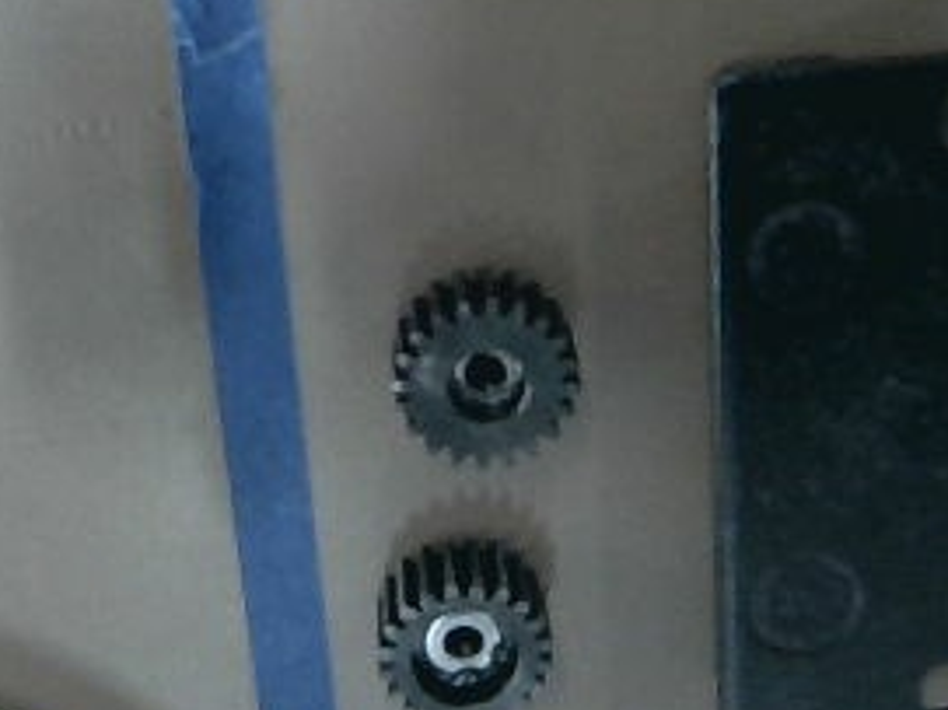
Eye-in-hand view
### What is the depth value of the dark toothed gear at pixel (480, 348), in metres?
0.184 m

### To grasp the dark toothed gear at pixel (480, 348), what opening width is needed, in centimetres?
2.1 cm

